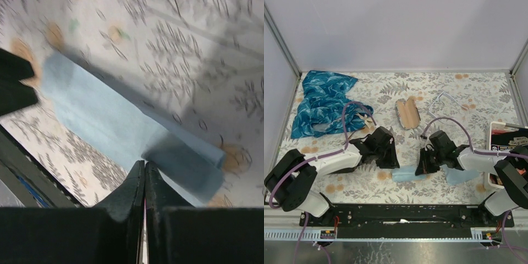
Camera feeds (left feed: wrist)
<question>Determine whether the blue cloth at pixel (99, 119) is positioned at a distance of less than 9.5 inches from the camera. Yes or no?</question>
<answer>Yes</answer>
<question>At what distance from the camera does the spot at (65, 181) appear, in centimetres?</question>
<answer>25.2 centimetres</answer>
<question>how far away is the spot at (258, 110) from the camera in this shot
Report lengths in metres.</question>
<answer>0.100 metres</answer>
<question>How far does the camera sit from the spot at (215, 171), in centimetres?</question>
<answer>12.3 centimetres</answer>
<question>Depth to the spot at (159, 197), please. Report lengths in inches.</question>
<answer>3.3 inches</answer>
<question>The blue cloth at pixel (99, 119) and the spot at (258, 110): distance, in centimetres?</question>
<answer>10.1 centimetres</answer>
